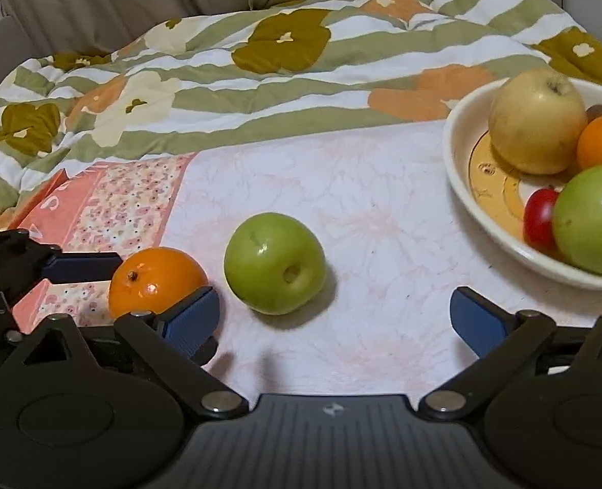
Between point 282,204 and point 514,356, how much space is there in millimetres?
212

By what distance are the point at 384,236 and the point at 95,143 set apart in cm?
78.7

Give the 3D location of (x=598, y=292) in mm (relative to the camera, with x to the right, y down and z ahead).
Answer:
(166, 33, 166)

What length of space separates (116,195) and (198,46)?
2.942ft

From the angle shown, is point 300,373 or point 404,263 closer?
point 300,373

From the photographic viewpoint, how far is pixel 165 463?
0.151 ft

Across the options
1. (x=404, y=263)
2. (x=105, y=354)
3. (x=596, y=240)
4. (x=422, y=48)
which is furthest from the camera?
(x=422, y=48)

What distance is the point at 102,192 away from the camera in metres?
0.33

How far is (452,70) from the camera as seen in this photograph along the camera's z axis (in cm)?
61.9

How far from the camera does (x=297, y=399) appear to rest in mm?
62

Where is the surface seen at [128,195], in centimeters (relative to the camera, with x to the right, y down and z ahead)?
(-15.7, -4.0, 31.8)

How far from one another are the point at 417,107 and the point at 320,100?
174 millimetres

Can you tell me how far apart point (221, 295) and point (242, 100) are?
0.60m

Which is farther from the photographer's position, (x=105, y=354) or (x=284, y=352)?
(x=284, y=352)

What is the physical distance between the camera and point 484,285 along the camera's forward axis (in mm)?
192

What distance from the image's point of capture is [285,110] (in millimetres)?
657

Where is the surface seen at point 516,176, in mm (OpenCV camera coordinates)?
(145, -43, 225)

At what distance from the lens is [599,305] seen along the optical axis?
16.2 centimetres

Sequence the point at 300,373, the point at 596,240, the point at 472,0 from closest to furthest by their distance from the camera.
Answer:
1. the point at 596,240
2. the point at 300,373
3. the point at 472,0

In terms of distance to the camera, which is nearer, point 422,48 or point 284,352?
point 284,352

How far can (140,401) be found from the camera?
0.190 ft

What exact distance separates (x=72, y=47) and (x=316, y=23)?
1.14 m

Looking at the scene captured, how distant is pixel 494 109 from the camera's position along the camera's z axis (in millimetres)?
212
